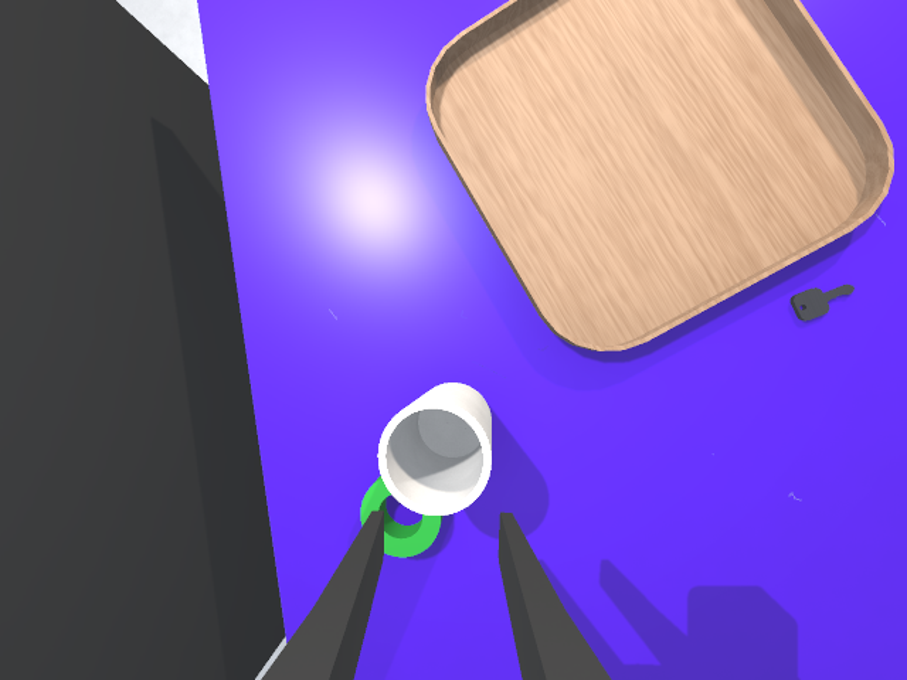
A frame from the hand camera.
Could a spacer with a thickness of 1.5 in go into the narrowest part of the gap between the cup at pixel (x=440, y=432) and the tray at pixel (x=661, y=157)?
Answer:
yes
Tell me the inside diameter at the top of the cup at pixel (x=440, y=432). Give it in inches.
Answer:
2.0
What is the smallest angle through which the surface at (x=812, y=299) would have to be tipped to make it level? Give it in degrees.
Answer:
1
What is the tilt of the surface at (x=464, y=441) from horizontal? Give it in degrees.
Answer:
0
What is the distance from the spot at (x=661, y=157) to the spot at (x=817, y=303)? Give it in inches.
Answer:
5.6
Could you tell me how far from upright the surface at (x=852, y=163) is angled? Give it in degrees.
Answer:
90
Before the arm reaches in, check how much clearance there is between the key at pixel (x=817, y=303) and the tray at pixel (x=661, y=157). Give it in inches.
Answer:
0.9
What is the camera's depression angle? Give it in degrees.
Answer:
84
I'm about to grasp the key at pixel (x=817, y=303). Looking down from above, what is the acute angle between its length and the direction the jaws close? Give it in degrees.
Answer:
24
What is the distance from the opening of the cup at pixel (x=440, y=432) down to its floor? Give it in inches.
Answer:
3.2
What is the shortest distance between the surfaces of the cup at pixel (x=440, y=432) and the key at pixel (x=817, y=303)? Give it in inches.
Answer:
8.6
